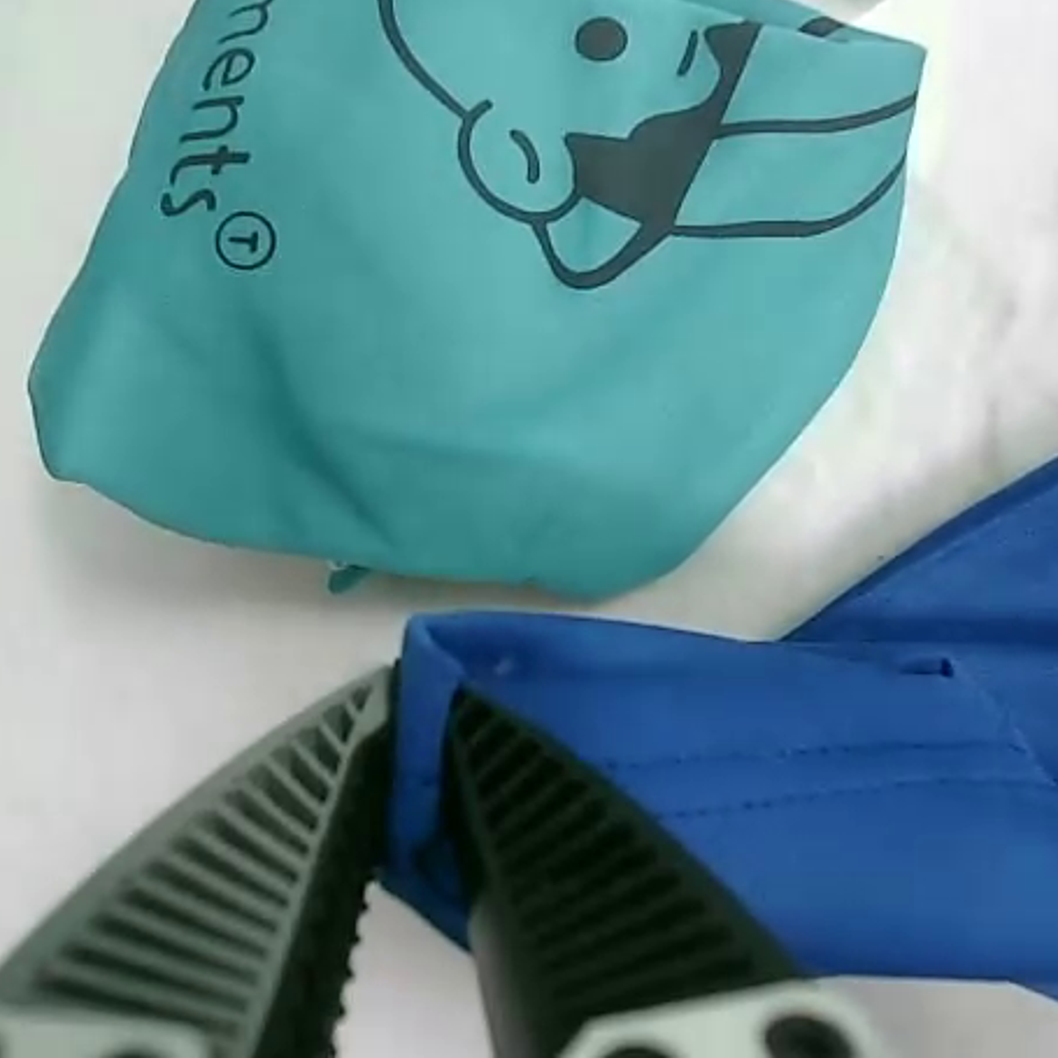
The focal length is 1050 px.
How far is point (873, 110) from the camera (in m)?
0.20
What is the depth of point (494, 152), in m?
0.21
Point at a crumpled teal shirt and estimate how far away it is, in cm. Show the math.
Location: (468, 291)
Endpoints: (136, 132), (829, 396)
Size in the image = √((829 − 136)² + (396 − 132)²) = 742 px
True size ≈ 16.0 cm
Distance from the camera = focal length × true size / size in the image = 1050 × 16.0 / 742 = 22.6 cm
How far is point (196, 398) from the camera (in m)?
0.21
